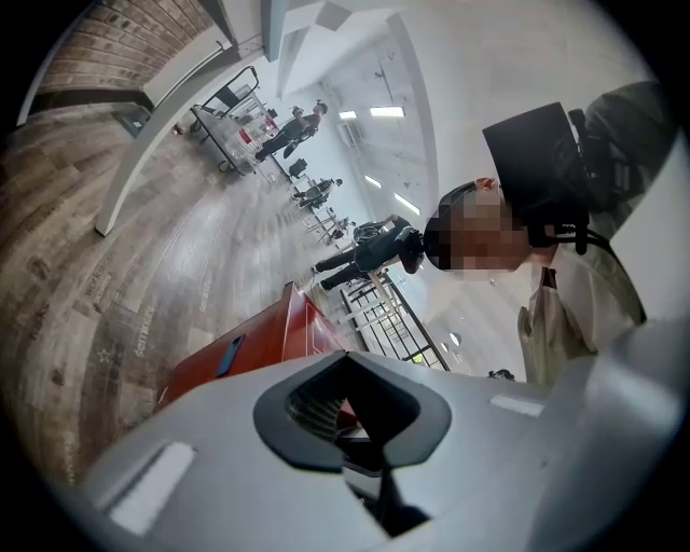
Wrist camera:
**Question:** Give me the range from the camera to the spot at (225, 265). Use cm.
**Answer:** 81.1 centimeters

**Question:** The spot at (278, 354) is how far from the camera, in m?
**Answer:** 0.140 meters

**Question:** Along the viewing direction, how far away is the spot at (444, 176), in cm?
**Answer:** 180.9 centimeters

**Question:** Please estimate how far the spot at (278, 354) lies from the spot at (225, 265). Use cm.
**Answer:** 91.8 centimeters

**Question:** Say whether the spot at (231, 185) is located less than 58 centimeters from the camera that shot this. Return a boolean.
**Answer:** false

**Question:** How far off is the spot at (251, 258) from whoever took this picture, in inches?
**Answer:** 43.3 inches

